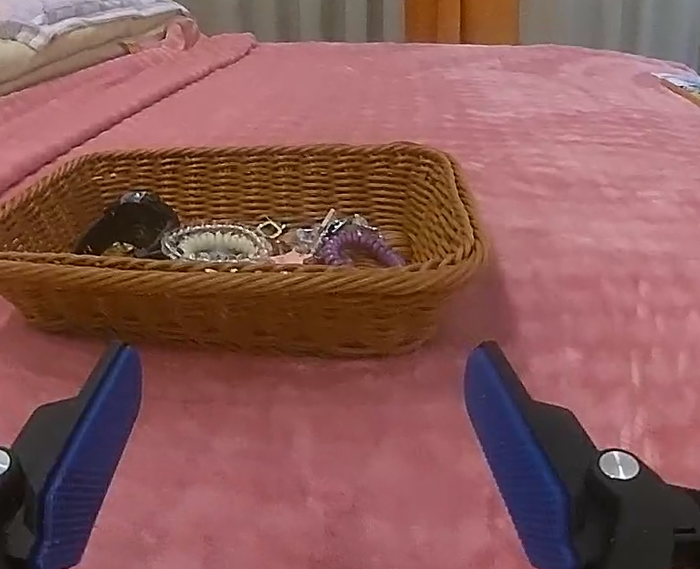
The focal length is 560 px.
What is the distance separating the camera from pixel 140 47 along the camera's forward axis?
3.623ft

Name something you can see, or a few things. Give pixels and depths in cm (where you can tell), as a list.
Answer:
- pink bedspread [627, 261]: 34.7 cm
- clear coiled band [215, 245]
- brown wicker basket [219, 311]: 25.9 cm
- purple coiled hair tie [363, 244]
- black watch [126, 226]: 32.6 cm

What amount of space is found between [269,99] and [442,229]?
1.853 ft

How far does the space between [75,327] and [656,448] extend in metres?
0.298

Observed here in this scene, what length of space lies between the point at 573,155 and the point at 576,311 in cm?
29.3

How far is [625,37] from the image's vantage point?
1753 mm

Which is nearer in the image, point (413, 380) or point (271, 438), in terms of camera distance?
point (271, 438)

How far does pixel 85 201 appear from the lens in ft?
1.248

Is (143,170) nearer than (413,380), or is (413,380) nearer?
(413,380)

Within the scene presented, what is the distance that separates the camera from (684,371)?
251mm

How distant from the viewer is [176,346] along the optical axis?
285 mm

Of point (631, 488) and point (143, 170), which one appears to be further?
point (143, 170)

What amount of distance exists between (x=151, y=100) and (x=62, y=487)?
813 mm

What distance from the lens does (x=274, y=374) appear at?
0.883 feet

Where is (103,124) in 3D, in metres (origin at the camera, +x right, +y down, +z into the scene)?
(-0.322, -0.204, 0.658)

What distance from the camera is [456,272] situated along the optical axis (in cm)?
23.1

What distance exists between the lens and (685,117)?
698 millimetres

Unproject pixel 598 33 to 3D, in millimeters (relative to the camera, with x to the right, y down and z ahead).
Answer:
(936, -890, 1763)
